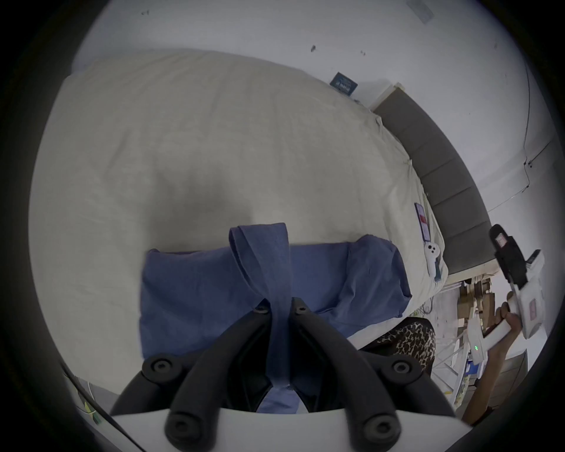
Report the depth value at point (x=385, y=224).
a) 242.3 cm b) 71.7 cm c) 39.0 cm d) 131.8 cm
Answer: c)
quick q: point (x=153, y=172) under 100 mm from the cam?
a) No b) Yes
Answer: a)
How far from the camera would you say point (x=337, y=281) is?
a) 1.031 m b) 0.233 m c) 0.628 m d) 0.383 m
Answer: b)
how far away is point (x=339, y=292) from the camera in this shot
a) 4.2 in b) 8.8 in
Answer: b)
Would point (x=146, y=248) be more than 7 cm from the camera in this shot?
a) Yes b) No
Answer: a)
